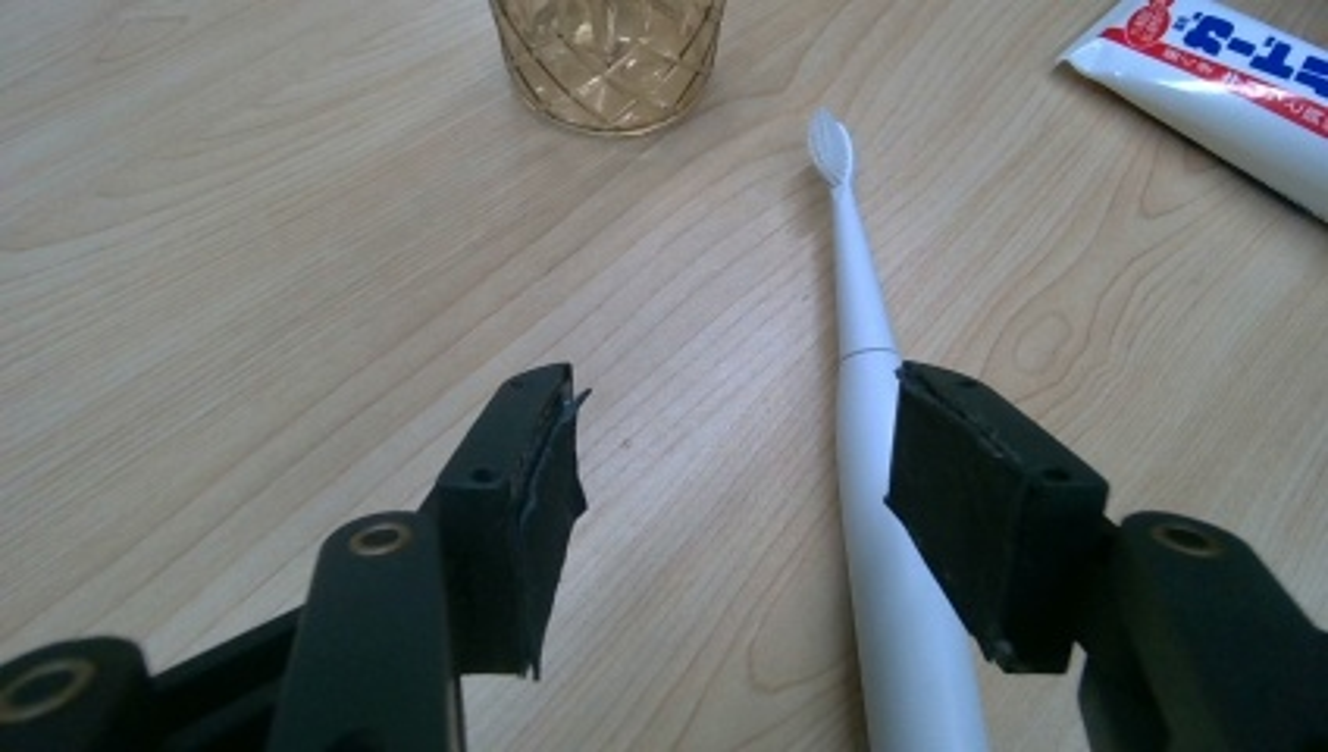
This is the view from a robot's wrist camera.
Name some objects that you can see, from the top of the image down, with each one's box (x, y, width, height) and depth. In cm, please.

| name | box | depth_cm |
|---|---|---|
| toothpaste tube | [1062, 0, 266, 219] | 21.4 |
| amber glass cup | [489, 0, 235, 135] | 19.9 |
| white electric toothbrush | [808, 110, 179, 642] | 14.8 |

